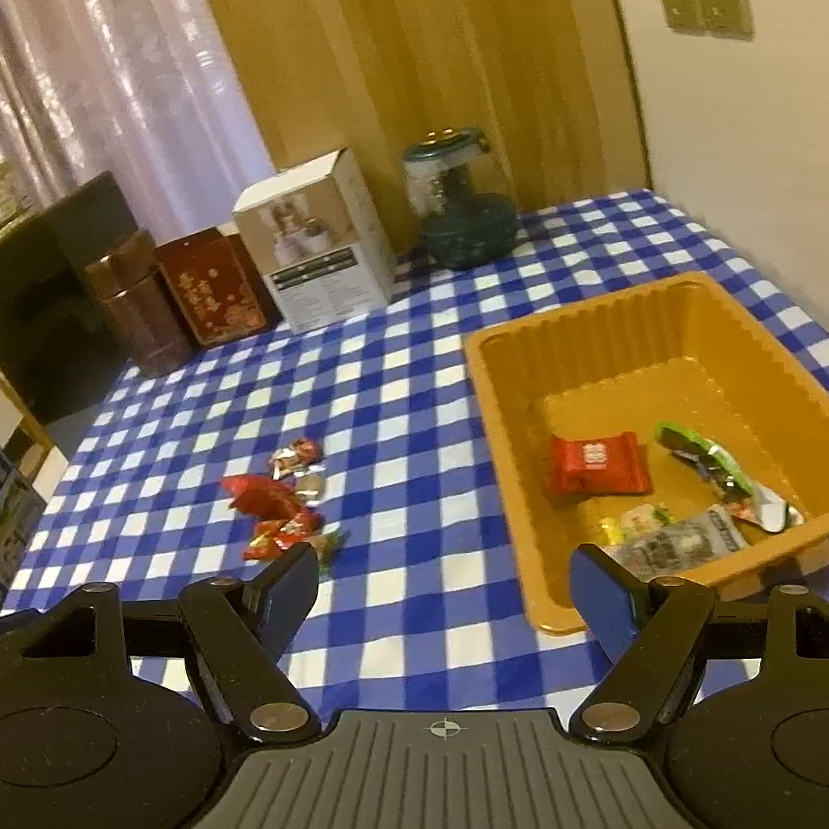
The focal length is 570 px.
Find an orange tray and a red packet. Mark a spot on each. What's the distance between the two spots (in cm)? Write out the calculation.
Orange tray: pixel (665, 350), depth ~ 45.4 cm
Red packet: pixel (598, 467), depth ~ 36.4 cm
Difference in the image plane ~ 12.5 cm
Depth difference = 45.4 - 36.4 = 9.0 cm
Distance = sqrt(difference in the image plane**2 + depth difference**2) = sqrt(12.5**2 + 9.0**2) = 15.4 cm
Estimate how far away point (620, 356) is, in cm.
45.5
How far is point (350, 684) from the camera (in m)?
0.321
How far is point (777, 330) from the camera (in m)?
0.440
